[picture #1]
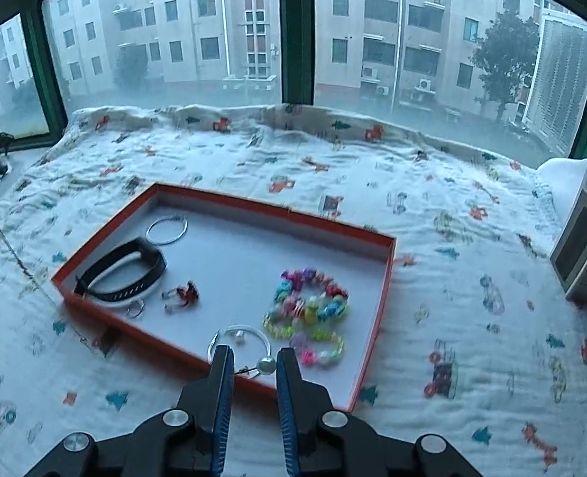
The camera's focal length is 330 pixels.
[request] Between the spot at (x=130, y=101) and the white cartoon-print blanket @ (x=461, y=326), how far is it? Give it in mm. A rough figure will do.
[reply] I get 736 mm.
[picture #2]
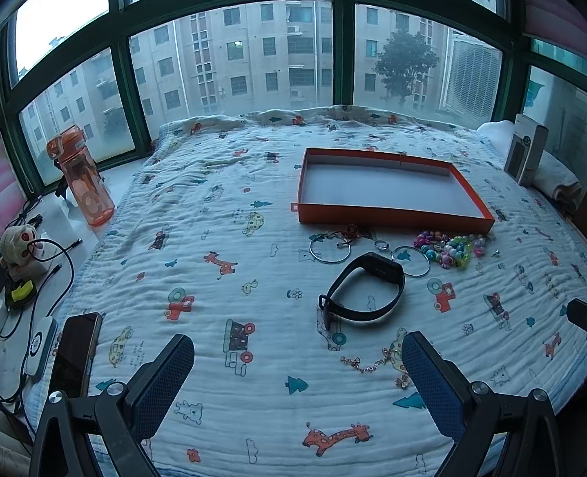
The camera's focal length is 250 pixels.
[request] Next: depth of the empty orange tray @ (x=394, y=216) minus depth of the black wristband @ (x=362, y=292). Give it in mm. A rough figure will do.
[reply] About 62 mm further away.
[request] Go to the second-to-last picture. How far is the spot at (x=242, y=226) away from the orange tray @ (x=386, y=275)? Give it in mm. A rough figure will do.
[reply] 170 mm
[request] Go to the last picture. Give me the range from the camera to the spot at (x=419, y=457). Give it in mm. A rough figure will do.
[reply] I'd estimate 117 mm.
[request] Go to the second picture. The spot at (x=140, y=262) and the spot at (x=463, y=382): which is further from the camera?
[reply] The spot at (x=140, y=262) is more distant.
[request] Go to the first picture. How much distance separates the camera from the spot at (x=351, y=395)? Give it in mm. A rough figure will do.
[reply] Somewhere near 209 mm.
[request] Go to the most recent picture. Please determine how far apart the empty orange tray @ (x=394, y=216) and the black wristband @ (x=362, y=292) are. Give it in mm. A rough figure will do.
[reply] Around 123 mm.
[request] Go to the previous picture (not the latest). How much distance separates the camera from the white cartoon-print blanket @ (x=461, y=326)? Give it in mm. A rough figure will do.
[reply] Depth: 272 mm.
